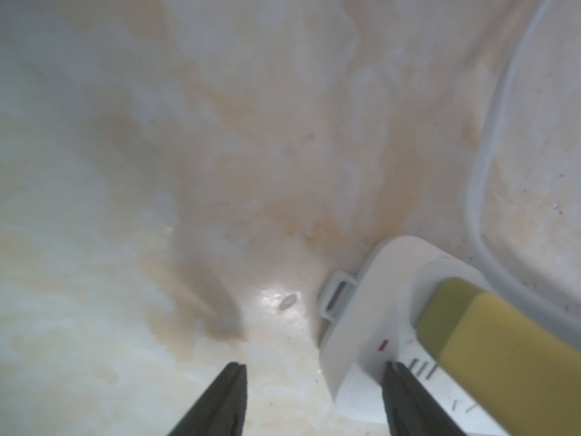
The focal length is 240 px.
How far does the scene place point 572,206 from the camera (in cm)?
12.0

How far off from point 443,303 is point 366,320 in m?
0.03

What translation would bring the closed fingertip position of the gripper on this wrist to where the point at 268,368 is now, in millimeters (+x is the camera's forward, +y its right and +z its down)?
(18, -16, 13)

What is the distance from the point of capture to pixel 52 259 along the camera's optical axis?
0.261ft

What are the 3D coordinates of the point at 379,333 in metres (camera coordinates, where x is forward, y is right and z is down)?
(0.082, 0.031, 0.037)

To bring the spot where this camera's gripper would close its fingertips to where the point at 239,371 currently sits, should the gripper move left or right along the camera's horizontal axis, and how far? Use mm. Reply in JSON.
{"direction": "left", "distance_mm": 23}

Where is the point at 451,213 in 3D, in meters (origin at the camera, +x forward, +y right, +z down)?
(0.105, 0.072, -0.002)

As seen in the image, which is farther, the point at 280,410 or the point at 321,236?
the point at 280,410

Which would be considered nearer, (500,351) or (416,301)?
(500,351)

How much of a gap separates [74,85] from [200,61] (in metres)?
0.03

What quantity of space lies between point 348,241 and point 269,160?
0.144ft

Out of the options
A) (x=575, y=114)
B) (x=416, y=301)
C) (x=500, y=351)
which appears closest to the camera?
(x=500, y=351)

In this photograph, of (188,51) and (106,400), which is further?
(106,400)

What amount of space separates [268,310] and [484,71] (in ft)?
0.39

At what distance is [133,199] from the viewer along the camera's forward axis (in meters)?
0.08

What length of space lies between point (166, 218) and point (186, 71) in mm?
42

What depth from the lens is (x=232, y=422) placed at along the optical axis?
79 millimetres

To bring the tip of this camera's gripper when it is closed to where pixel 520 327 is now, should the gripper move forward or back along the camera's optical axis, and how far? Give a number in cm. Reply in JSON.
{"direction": "back", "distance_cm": 3.4}

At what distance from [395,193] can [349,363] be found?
0.206 ft

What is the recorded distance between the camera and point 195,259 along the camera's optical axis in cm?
8.9

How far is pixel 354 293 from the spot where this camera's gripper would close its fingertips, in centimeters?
3.2

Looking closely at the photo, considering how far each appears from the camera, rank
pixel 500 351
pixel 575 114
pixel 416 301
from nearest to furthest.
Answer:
pixel 500 351, pixel 416 301, pixel 575 114

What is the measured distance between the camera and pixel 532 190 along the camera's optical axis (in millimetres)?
111

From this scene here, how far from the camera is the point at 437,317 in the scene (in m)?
0.08

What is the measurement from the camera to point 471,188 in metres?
0.10

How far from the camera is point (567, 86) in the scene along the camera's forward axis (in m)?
0.10

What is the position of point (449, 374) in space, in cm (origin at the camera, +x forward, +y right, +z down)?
(6.8, 4.7, 4.3)
